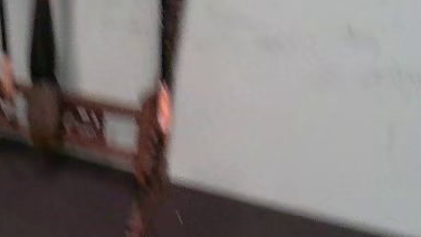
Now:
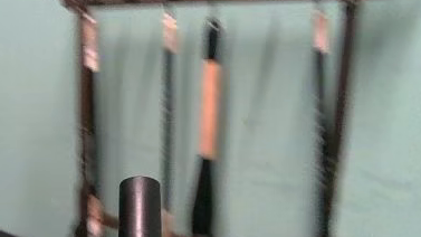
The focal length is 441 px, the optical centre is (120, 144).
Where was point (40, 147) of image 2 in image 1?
out of view
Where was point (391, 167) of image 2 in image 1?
[233, 2]
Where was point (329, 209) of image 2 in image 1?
[169, 49]
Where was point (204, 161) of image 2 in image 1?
[39, 1]
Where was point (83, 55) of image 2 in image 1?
out of view
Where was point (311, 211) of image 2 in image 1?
[157, 51]
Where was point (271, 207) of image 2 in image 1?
[119, 47]
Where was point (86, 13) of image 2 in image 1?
out of view
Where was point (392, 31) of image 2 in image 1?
out of view
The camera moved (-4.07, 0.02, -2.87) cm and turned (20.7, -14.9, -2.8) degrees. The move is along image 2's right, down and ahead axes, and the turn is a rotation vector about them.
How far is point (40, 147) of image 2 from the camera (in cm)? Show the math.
Same point in image 1: out of view, so can't triangulate
Depth by eye: about 61.2 cm
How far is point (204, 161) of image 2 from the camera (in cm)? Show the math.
Same point in image 1: (39, 1)
Lens distortion: small
Corrected for the turn = (39, 1) rotated by (-20.7, 14.9, 2.8) degrees = (160, 166)
Parallax in x = 160 - 204 = -44 px
Pixels from centre = 160 - 120 = 40 px
Depth = (focal length * move right - pixels from centre * move ahead) / parallax = (441 * (-4.07) - 40 * (-2.87)) / (-44) = (-1794.87 - (-114.8)) / (-44) = -1680.07 / (-44) = 38.2 cm
